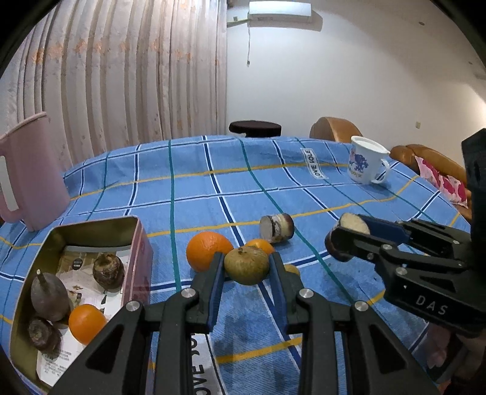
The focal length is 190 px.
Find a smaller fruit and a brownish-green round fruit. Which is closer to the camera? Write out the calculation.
Smaller fruit: pixel (264, 243), depth ≈ 17.0 cm
Brownish-green round fruit: pixel (247, 266), depth ≈ 10.5 cm
Comparison: 10.5 < 17.0
Closer: brownish-green round fruit
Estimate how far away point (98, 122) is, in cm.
76.5
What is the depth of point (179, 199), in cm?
29.0
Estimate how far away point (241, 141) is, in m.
0.389
